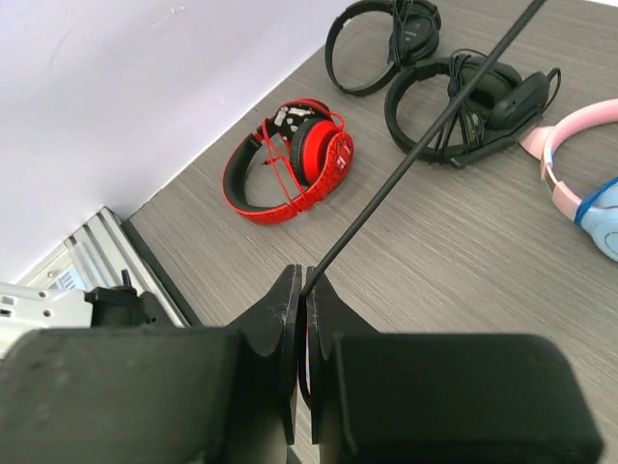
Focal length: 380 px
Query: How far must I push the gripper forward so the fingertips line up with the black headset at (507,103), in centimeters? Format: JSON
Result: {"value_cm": 29.8}
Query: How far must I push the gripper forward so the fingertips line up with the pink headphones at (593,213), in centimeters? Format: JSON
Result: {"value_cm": 15.9}
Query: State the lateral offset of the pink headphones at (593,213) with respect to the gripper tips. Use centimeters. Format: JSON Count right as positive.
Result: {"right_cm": 26.9}
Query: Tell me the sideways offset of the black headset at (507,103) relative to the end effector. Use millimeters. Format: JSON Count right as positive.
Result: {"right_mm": 222}
